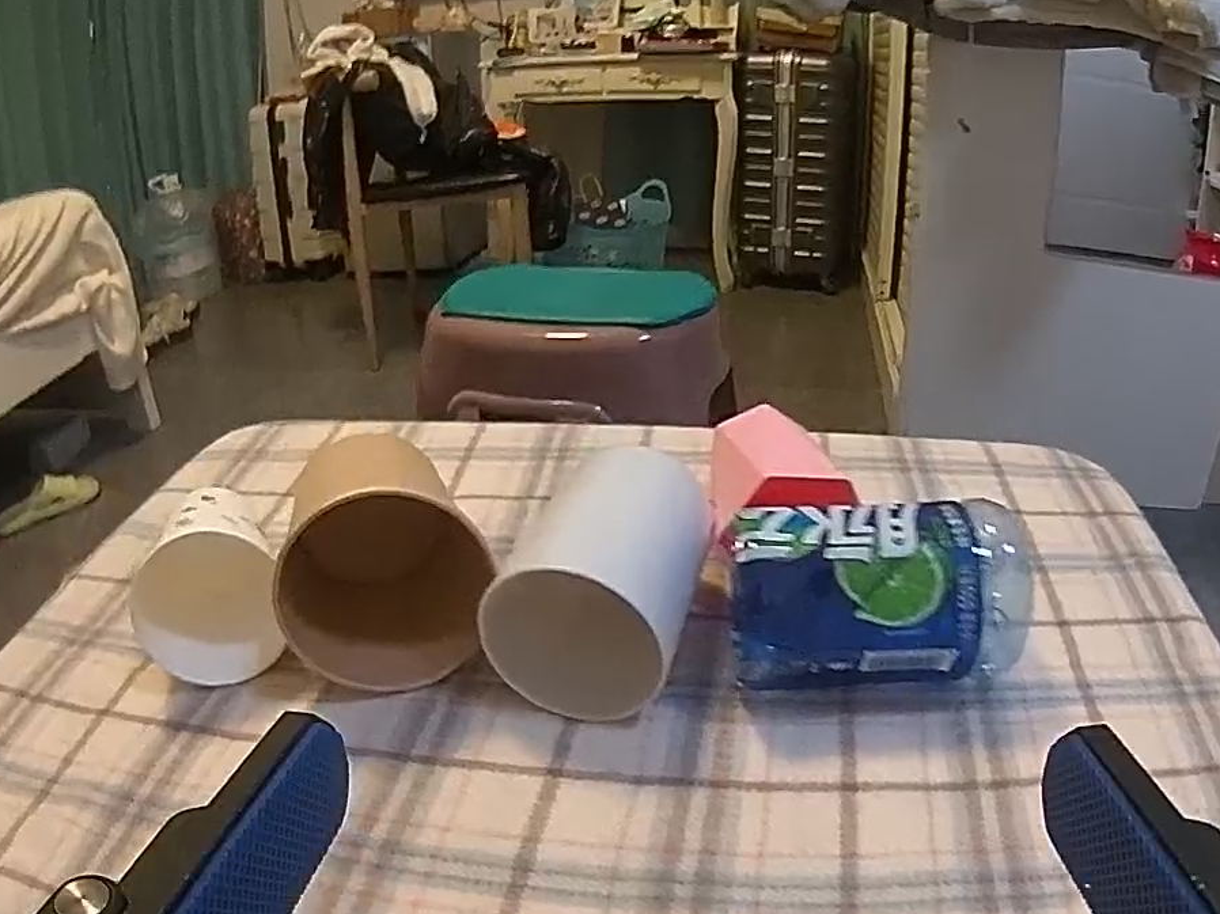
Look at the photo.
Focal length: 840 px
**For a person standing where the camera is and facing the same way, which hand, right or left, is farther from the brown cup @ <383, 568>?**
right

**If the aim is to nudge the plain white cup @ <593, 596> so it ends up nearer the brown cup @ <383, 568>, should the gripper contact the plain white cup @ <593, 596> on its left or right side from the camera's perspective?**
right

